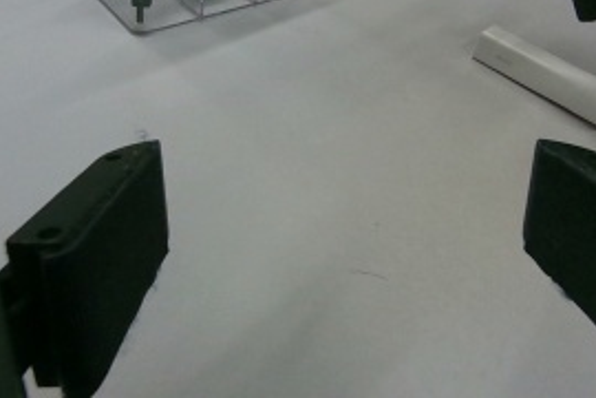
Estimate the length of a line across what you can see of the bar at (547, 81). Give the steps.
Actual span ≈ 2.5 cm
Edge pixels: (541, 95), (559, 58)
Span in the image = √((559 - 541)² + (95 - 58)²) = 41 px
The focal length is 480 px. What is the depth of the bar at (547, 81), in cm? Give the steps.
Depth = focal length × actual span / span in the image = 480 × 2.5 / 41 = 29.3 cm
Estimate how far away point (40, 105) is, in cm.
21.8
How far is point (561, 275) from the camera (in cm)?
8.8
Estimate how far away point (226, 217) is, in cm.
19.2
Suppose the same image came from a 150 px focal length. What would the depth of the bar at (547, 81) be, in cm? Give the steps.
Depth = focal length × actual span / span in the image = 150 × 2.5 / 41 = 9.1 cm
